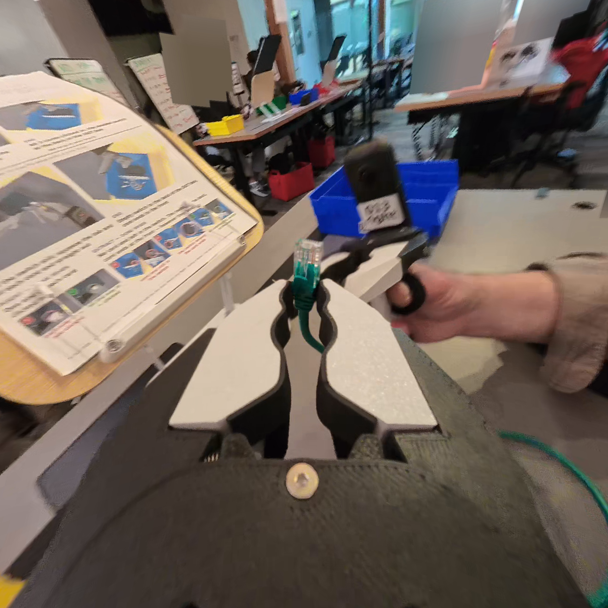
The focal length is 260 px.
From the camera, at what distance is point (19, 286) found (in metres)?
0.238

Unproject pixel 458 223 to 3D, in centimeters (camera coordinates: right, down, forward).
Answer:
(35.2, -18.4, 58.2)

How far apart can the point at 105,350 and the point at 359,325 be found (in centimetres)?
25.3

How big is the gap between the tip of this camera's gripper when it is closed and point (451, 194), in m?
0.589

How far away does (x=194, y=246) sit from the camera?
1.069 ft

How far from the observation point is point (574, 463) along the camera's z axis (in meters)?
0.252

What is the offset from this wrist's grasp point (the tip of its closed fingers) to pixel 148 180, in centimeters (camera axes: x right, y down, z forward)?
(-20.2, -15.0, 18.8)

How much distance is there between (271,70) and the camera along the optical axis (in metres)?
2.234

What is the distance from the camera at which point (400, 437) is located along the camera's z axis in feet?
0.198

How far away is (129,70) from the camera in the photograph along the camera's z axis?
3.931 ft

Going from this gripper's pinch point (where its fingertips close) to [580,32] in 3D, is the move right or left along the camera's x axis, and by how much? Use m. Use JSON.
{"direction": "right", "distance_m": 1.944}

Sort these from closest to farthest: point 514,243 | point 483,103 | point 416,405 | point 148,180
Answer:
point 416,405
point 148,180
point 514,243
point 483,103

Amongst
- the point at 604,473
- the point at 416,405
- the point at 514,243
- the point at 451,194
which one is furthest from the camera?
the point at 451,194

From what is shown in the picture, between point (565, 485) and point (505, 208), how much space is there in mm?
568

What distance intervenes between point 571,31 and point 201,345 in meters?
3.227

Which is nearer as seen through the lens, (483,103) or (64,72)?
(64,72)

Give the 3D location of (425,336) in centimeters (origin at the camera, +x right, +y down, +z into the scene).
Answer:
(12.6, 3.3, 26.4)

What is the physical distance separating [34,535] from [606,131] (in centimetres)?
438.7

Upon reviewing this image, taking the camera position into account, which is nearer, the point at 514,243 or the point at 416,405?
the point at 416,405

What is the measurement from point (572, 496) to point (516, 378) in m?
0.120

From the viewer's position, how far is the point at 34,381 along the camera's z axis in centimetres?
22.3

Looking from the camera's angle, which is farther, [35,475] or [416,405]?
[35,475]

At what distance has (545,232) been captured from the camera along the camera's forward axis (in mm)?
501

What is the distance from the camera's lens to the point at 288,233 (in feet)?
2.327

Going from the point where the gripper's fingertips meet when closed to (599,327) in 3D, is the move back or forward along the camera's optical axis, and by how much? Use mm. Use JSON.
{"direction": "forward", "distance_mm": 91}

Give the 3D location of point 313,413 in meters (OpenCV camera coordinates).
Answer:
(0.013, 0.145, 0.338)

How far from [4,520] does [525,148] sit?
3509mm
